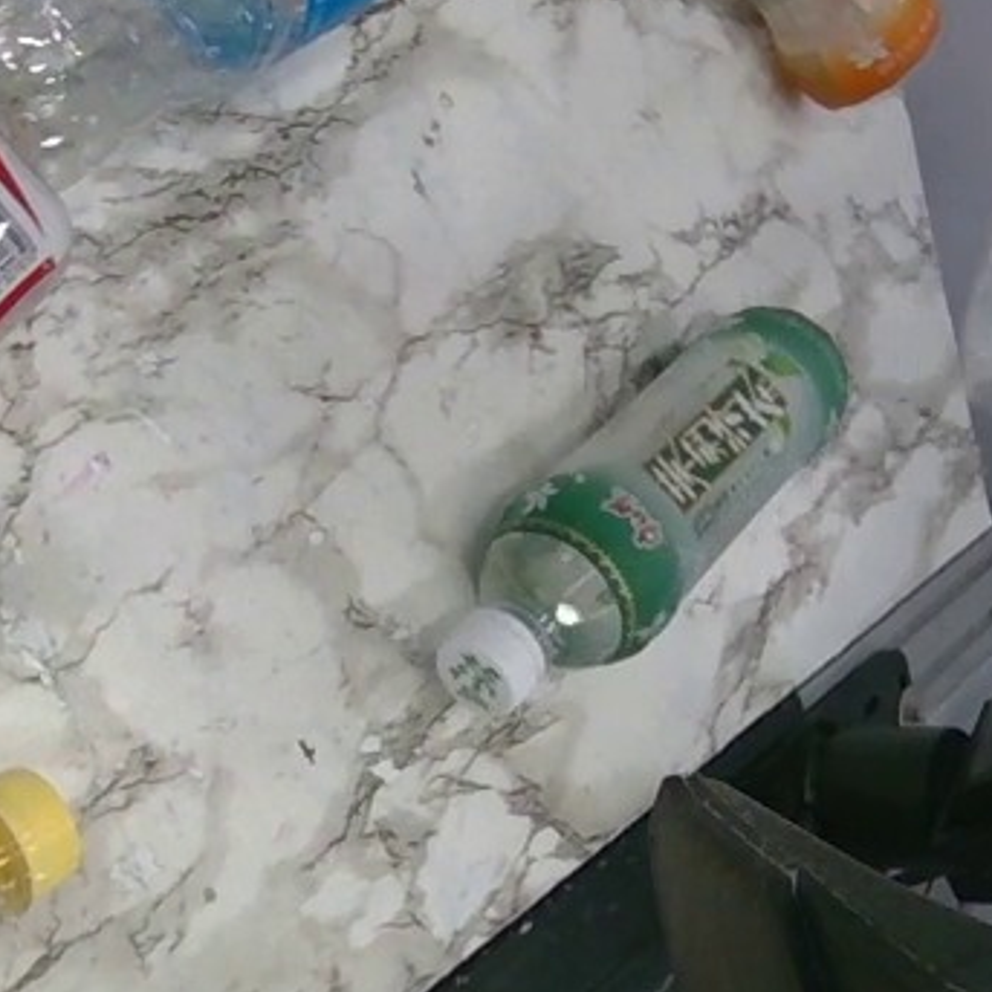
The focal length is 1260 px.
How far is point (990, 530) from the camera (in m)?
0.718
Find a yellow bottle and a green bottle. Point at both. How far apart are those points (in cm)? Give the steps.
Yellow bottle: pixel (13, 851), depth ≈ 27.8 cm
Green bottle: pixel (608, 539), depth ≈ 39.0 cm
Difference in the image plane ≈ 17.4 cm
Depth difference = 39.0 − 27.8 = 11.2 cm
Total distance = √(difference in the image plane² + depth difference²) = √(17.4² + 11.2²) = 20.7 cm
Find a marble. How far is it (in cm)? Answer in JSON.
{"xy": [397, 255], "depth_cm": 41.5}
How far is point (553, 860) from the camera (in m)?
0.454
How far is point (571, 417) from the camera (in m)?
0.470
